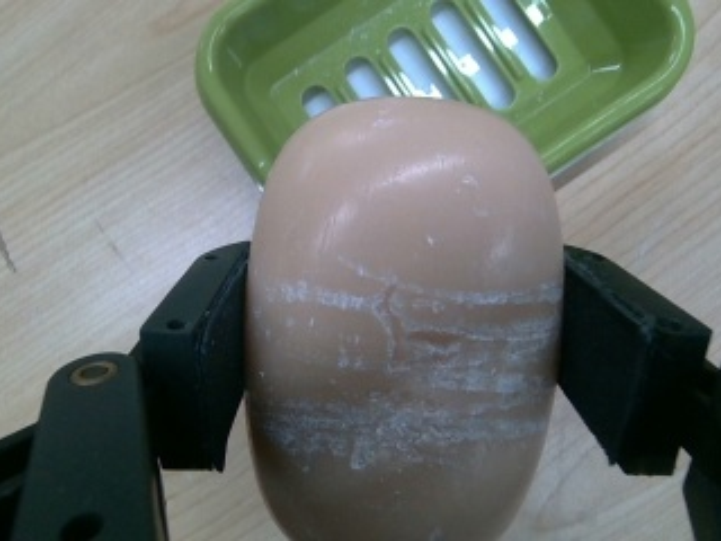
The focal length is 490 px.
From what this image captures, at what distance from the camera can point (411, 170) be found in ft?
0.229

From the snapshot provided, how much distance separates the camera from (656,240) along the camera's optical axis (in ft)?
0.571

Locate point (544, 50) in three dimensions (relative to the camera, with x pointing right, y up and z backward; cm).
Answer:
(6.4, 7.6, -17.1)

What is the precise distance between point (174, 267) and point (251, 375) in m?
0.107

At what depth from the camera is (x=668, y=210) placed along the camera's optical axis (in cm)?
17.4

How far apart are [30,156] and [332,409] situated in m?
0.166

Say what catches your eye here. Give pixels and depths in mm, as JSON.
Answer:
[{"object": "green slotted soap dish", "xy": [456, 68], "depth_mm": 170}]

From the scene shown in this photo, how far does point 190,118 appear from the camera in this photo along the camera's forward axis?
17.3 cm

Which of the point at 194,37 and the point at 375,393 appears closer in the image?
the point at 375,393

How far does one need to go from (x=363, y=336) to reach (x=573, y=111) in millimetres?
138

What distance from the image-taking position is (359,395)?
0.231ft

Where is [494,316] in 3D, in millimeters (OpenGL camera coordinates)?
(19, -7, -70)

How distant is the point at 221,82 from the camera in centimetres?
14.3

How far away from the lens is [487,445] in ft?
0.238

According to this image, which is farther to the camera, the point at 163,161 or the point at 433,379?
the point at 163,161

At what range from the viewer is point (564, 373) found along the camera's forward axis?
84mm
